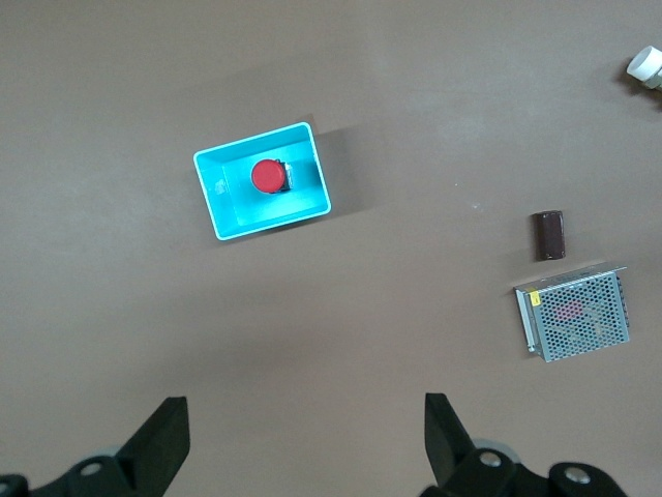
Input: how far is it the button at (269, 175) to the bin at (215, 197)
Use a full sentence.
Output: The segment joining the button and the bin has a length of 8.3 cm.
Input: the button broader than 2 cm
Output: yes
Input: How much distance separates the camera from the bin? Tell me briefly.
Output: The camera is separated from the bin by 49.7 cm.
Input: Camera-to-button range? Tell me briefly.
Output: Measured from the camera, the button is 46.1 cm away.
